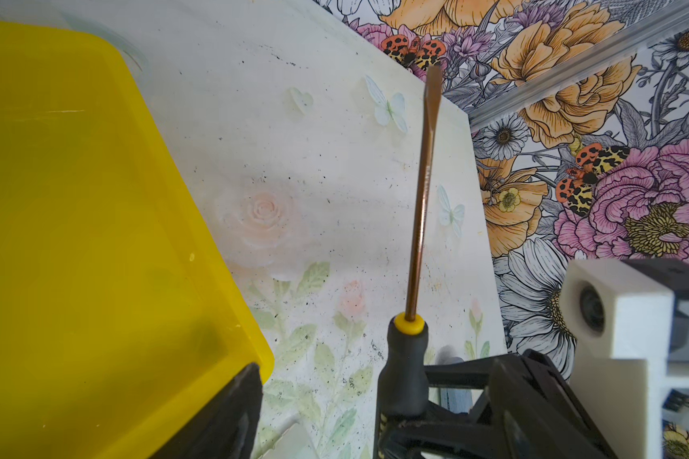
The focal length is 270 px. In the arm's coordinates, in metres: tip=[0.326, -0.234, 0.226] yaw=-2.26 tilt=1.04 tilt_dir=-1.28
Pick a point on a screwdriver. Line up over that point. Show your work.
Screwdriver: pixel (401, 386)
Where the gripper would land: (210, 350)
Gap right in the image ≈ 0.031 m
Gap up in the image ≈ -0.007 m
Image right, in the arm's axes = (cos(yaw), sin(yaw)) = (cos(-2.26), sin(-2.26)) = (-0.636, -0.772)
Image up, in the arm's axes = (-sin(yaw), cos(yaw)) = (0.772, -0.636)
Move = gap right × image right + gap up × image up = 0.031 × (-0.636, -0.772) + (-0.007) × (0.772, -0.636) = (-0.025, -0.019) m
Goal = tip + move = (0.326, -0.234) + (-0.025, -0.019) = (0.301, -0.253) m
Length of the move = √((-0.025)² + (-0.019)²) = 0.031 m
Lined up before moving (within 0.02 m)? 0.031 ≥ 0.02, so no
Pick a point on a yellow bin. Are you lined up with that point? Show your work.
Yellow bin: pixel (129, 330)
Where the gripper would land: (210, 350)
Gap right in the image ≈ -0.056 m
Gap up in the image ≈ 0.016 m
Image right, in the arm's axes = (cos(yaw), sin(yaw)) = (cos(-2.26), sin(-2.26)) = (-0.636, -0.772)
Image up, in the arm's axes = (-sin(yaw), cos(yaw)) = (0.772, -0.636)
Move = gap right × image right + gap up × image up = -0.056 × (-0.636, -0.772) + 0.016 × (0.772, -0.636) = (0.048, 0.033) m
Goal = tip + move = (0.326, -0.234) + (0.048, 0.033) = (0.374, -0.201) m
Length of the move = √(0.048² + 0.033²) = 0.058 m
Lined up (within 0.02 m)? 0.058 ≥ 0.02, so no
